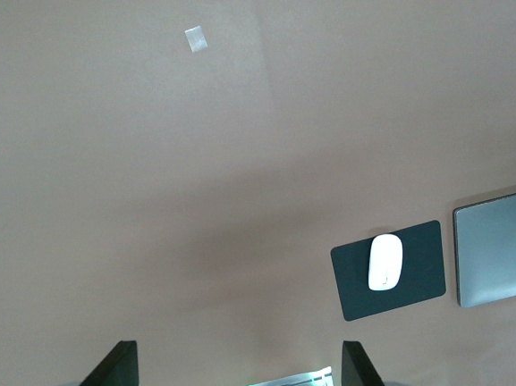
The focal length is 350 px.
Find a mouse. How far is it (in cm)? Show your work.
Position in the image: (385, 264)
Edge pixels: (369, 262), (401, 262)
Size in pixels = 401 - 369 = 32 px
True size ≈ 5.8 cm
Depth = focal length * true size / size in pixels = 350 * 5.8 / 32 = 63.4 cm
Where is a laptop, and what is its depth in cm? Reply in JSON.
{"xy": [501, 231], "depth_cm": 63.1}
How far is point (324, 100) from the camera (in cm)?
54.1
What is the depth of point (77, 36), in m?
0.485
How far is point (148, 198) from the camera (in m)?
0.568
